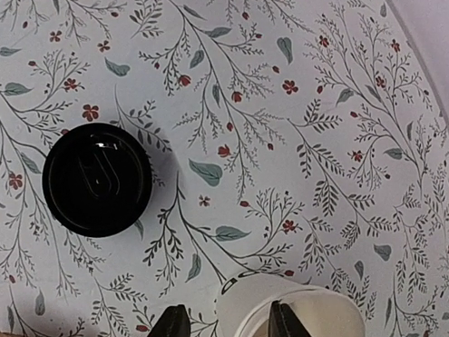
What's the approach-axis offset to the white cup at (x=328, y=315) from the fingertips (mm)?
About 49 mm.
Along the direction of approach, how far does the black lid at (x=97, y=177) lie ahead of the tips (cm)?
15.0 cm.
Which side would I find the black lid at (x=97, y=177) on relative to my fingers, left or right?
I'd say left.
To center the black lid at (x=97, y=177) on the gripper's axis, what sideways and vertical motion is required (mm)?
The gripper should go 104 mm to the left and 29 mm down.
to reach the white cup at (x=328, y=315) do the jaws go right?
Yes
